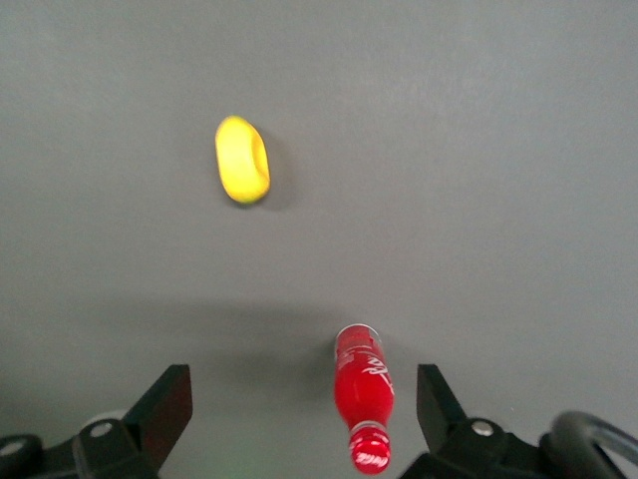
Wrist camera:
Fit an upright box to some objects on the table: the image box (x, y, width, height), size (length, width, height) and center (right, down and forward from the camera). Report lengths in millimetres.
red bottle: [334, 324, 60, 150], [47, 31, 195], [37, 117, 334] mm

